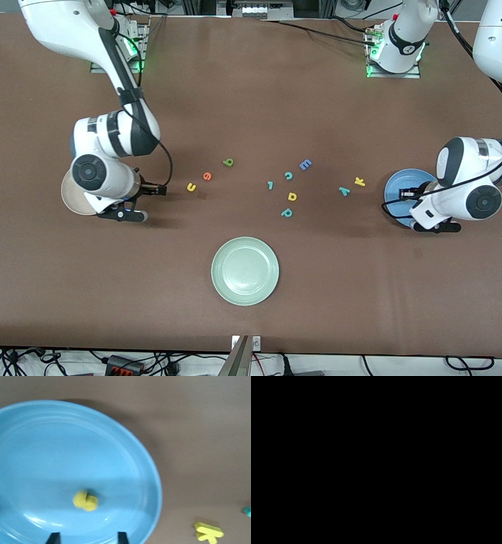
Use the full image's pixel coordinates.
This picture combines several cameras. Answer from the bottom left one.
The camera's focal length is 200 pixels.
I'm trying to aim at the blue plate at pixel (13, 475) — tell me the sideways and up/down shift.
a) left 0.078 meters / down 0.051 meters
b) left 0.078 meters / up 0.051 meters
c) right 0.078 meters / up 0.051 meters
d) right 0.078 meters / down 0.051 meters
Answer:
b) left 0.078 meters / up 0.051 meters
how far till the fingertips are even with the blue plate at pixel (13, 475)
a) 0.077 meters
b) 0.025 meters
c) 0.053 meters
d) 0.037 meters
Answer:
d) 0.037 meters
